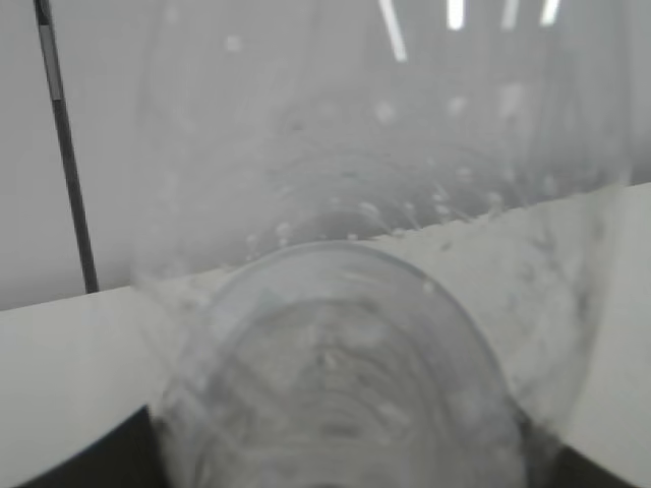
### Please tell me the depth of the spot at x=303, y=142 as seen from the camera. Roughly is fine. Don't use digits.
three hundred thirty-four millimetres

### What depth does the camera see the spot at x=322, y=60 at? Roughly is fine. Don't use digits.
three hundred twenty-six millimetres

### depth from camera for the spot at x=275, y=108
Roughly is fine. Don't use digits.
three hundred twenty-five millimetres

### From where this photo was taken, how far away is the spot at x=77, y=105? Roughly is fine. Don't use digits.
two hundred eighty-one millimetres

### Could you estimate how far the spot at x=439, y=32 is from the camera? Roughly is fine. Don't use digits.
three hundred forty-nine millimetres

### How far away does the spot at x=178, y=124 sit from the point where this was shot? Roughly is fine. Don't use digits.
three hundred nine millimetres

